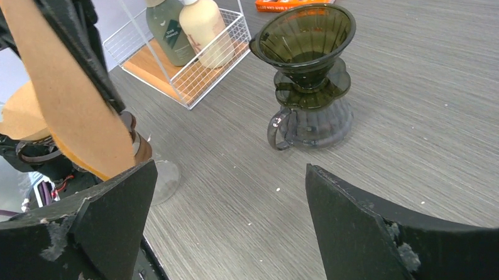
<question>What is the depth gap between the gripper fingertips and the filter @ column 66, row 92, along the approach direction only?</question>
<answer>24 mm.</answer>
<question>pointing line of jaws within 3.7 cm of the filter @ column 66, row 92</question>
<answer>No.</answer>
